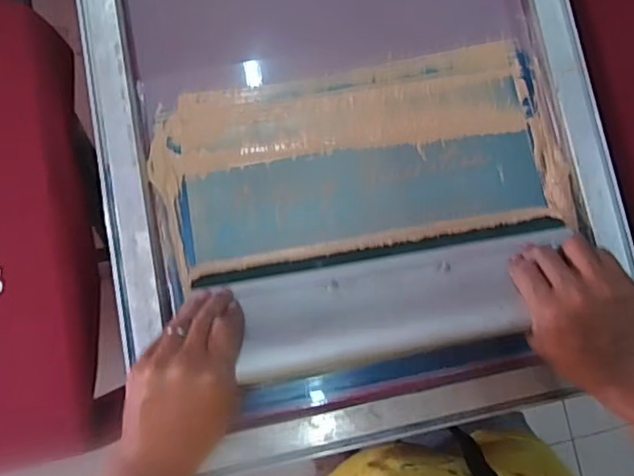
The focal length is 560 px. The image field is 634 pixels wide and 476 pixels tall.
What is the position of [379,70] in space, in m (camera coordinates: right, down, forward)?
(0.066, -0.169, 0.541)

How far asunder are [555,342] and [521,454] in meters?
0.167

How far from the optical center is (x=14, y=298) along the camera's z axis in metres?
0.545

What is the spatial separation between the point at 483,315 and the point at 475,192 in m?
0.143

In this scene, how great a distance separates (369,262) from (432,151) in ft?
0.424

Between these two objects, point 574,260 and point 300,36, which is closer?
point 574,260

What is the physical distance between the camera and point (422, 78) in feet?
1.768

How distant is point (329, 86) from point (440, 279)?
0.221 metres

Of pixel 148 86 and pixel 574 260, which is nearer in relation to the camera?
pixel 574 260

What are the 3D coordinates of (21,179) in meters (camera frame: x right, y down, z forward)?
(-0.272, -0.059, 0.558)

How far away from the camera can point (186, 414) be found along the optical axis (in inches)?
16.20

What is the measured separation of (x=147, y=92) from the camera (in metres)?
0.551

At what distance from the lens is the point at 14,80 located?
55.4 cm

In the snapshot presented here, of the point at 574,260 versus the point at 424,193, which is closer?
the point at 574,260

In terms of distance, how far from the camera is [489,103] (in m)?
0.533

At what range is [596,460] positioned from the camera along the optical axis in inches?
48.72

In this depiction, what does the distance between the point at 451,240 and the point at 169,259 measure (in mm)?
263

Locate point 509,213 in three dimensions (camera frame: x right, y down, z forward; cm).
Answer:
(18.9, -2.6, 52.1)

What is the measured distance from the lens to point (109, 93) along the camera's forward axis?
0.527 m

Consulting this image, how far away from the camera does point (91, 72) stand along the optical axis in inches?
20.89

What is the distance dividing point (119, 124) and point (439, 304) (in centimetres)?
32.9
